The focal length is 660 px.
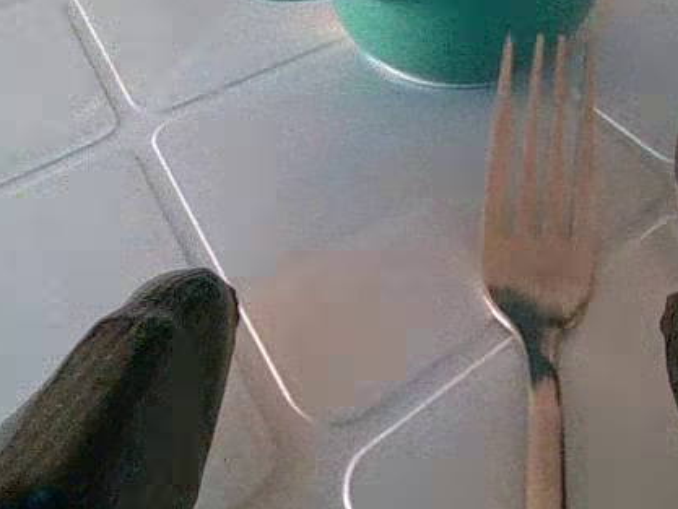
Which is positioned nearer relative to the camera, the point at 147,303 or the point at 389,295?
the point at 147,303

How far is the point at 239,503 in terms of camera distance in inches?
3.86

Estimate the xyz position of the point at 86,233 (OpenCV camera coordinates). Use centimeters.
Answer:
(-5.1, -0.4, 13.8)

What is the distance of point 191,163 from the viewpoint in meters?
0.151

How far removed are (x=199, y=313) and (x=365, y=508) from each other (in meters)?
0.039

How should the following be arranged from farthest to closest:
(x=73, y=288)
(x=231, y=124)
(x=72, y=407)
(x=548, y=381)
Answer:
(x=231, y=124)
(x=73, y=288)
(x=548, y=381)
(x=72, y=407)

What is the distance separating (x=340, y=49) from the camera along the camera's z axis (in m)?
0.179

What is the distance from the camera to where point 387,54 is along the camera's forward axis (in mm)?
159

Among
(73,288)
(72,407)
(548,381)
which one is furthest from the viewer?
(73,288)

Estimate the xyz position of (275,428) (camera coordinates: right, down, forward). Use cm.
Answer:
(-1.0, 2.8, 10.6)

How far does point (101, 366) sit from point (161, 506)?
0.018 metres

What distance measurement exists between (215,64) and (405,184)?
0.070 meters

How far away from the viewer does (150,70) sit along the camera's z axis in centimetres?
17.8

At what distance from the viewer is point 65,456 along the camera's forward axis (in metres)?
0.061

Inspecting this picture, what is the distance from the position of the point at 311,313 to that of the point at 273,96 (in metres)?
0.069

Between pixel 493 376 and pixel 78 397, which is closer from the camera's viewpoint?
pixel 78 397

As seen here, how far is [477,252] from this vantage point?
0.127 meters

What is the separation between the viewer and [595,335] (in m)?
0.112

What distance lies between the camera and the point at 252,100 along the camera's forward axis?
0.545 feet

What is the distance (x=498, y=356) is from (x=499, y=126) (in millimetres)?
61

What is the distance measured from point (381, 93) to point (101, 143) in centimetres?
6.8

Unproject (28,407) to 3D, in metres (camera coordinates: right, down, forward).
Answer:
(-0.030, 0.015, 0.066)

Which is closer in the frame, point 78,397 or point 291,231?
point 78,397
